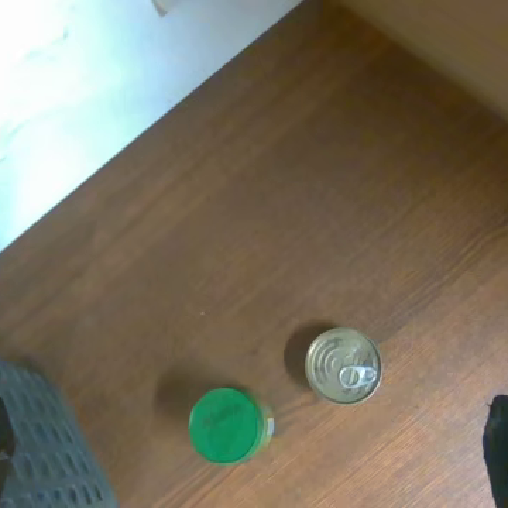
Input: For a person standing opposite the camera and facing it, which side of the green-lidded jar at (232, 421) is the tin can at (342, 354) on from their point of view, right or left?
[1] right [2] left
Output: 2
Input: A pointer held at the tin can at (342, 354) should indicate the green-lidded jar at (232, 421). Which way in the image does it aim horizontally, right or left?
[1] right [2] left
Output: 2
